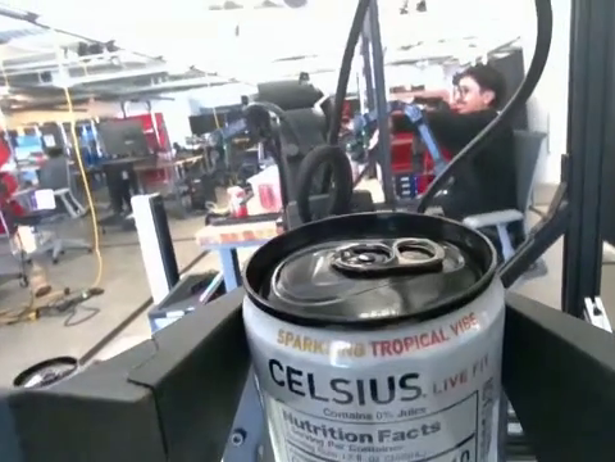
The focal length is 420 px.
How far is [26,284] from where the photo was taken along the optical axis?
399.2cm

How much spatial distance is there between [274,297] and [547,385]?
5.7 centimetres

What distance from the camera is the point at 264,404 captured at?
3.49 inches

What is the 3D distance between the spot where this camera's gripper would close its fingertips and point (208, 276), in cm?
214.1

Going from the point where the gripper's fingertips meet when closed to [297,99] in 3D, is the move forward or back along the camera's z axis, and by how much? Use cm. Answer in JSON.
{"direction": "forward", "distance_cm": 32.4}

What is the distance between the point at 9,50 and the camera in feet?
14.696

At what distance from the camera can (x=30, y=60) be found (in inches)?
178.49

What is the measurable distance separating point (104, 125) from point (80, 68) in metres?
0.632

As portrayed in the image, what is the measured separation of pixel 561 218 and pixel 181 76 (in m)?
5.018

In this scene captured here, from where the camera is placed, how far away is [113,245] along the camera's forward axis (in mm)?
5141

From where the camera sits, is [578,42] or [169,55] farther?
[169,55]

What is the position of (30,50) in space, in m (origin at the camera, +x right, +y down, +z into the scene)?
(-2.872, -1.871, 4.512)

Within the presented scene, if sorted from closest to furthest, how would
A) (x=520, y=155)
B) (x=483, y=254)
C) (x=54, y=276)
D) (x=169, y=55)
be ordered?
(x=483, y=254) → (x=520, y=155) → (x=54, y=276) → (x=169, y=55)

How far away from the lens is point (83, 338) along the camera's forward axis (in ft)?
9.871

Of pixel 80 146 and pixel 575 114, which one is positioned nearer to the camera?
pixel 575 114

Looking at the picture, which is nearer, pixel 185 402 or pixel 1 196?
pixel 185 402

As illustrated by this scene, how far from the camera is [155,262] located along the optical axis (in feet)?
8.471

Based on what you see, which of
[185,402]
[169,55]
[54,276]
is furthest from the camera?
[169,55]

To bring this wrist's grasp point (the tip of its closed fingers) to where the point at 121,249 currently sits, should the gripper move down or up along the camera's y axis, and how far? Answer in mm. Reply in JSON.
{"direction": "down", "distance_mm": 200}

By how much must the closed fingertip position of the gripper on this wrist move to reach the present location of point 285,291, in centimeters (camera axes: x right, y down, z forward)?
(-2.3, -0.7, -2.2)

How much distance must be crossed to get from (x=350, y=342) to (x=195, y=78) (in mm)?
5259

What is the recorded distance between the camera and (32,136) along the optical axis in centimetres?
462.7

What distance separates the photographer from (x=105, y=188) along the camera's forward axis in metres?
5.025

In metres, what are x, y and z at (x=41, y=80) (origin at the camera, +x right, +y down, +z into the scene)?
(-2.830, -1.610, 4.629)

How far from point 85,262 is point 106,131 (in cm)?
146.8

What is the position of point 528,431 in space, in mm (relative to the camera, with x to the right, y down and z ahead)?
(47, 43, 84)

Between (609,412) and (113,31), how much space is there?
542.7 cm
